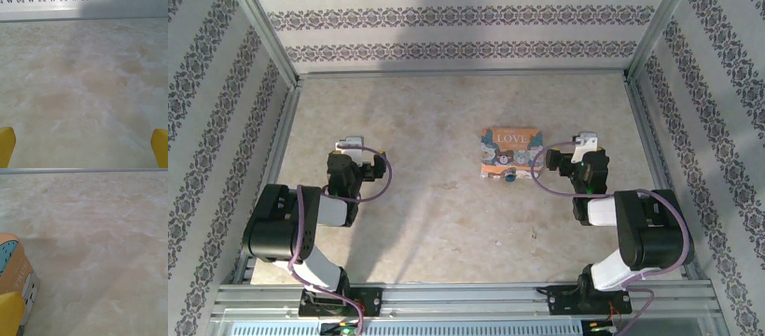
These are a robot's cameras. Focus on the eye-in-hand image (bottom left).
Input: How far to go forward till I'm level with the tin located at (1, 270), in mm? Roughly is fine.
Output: 29 mm
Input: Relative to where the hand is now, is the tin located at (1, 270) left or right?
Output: Left
